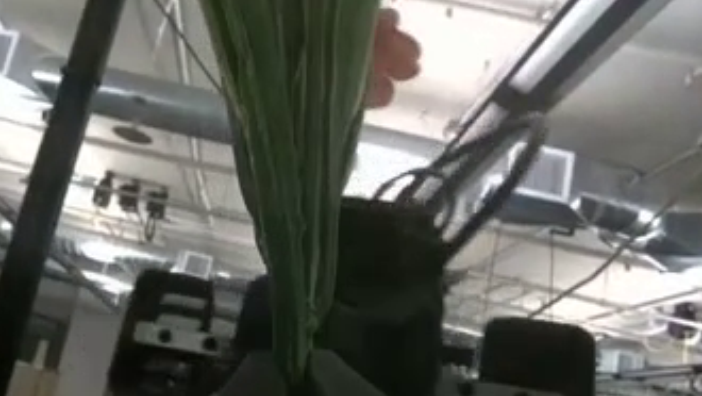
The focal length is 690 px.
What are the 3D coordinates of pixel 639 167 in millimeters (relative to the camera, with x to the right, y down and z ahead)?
(1597, -160, 4291)

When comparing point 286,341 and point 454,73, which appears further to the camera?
point 454,73

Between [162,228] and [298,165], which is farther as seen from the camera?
[162,228]

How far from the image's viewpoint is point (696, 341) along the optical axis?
5261 millimetres

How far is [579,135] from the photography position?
13.393 feet

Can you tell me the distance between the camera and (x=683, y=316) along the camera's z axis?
529.7 cm

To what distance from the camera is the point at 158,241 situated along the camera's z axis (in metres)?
4.974

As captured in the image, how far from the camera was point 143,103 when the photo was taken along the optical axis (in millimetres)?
3694

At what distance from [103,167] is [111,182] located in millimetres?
124

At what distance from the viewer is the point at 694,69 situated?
3509 mm

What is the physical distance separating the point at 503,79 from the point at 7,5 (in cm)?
283.5

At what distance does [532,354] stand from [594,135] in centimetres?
401.1

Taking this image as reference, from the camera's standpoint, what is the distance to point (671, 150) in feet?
13.484

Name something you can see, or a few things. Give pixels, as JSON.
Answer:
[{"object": "blossoms", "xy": [392, 52]}]

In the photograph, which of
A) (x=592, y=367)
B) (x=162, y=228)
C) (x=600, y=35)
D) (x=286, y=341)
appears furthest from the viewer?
(x=162, y=228)

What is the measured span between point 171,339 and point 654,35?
3.441 metres

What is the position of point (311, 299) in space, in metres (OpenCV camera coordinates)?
(-0.006, 0.016, 0.106)

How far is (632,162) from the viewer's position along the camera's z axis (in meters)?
4.256
